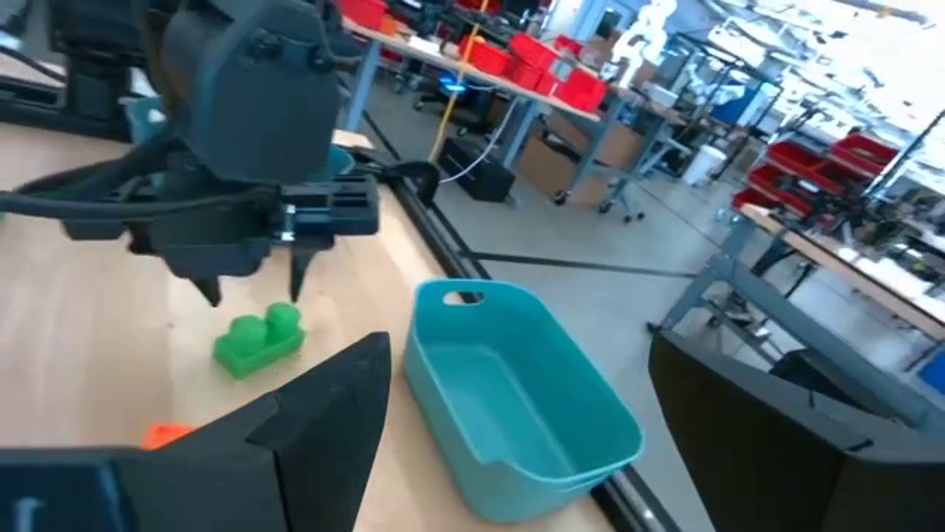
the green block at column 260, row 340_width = 4.1 cm
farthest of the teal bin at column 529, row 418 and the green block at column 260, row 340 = the teal bin
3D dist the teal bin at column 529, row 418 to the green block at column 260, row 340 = 24.1 cm
